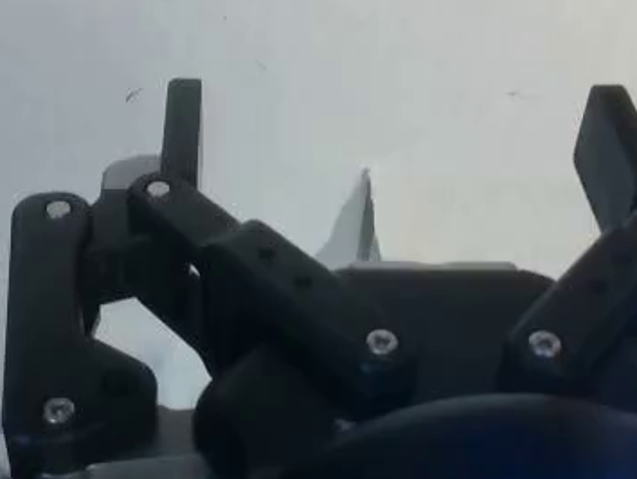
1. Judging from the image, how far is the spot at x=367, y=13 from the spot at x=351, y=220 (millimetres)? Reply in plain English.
The spot at x=367, y=13 and the spot at x=351, y=220 sit about 154 mm from each other.
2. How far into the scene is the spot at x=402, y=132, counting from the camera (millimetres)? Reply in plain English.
The camera sees the spot at x=402, y=132 at a depth of 672 mm.
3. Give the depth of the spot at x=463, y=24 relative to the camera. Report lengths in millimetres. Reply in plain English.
The estimated depth of the spot at x=463, y=24 from the camera is 620 mm.
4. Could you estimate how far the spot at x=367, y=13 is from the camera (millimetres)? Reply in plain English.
The camera sees the spot at x=367, y=13 at a depth of 613 mm.
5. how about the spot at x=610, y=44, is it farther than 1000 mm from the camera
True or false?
false
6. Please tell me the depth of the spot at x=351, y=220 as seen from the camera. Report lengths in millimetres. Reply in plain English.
Seen from the camera, the spot at x=351, y=220 lies at a depth of 718 mm.
